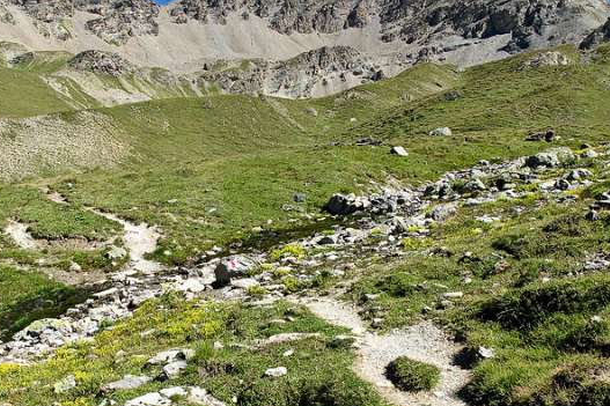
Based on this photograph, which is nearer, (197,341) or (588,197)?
(197,341)

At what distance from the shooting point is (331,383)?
13.6 meters

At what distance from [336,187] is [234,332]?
1576 inches

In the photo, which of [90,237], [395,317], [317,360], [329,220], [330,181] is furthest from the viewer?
[330,181]

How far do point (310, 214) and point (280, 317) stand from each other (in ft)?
99.1

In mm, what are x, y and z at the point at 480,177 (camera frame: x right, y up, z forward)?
(17617, 2484, 55900)

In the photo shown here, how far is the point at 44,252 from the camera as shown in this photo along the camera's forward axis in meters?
36.8

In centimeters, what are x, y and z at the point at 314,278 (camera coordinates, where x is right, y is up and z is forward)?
(42, -362, 2562)

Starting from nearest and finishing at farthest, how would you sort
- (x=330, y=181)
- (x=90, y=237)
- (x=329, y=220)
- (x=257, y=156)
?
(x=90, y=237)
(x=329, y=220)
(x=330, y=181)
(x=257, y=156)

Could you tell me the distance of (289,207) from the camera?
51.0 meters

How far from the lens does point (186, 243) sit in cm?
4067

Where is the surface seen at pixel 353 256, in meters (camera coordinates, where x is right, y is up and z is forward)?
(2.67, -3.00, 30.10)

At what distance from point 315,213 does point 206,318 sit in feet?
99.5

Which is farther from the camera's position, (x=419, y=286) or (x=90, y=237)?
(x=90, y=237)

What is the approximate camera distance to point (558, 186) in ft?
134

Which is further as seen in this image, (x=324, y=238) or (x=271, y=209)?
(x=271, y=209)

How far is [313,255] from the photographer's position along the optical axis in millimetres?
32091

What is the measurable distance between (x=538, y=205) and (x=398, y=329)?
21.0 m

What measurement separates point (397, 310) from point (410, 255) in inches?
305

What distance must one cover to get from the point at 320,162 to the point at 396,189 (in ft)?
33.1

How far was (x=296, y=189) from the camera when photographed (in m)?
56.7

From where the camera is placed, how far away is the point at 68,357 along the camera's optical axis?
1855cm

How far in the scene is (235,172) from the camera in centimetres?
6313
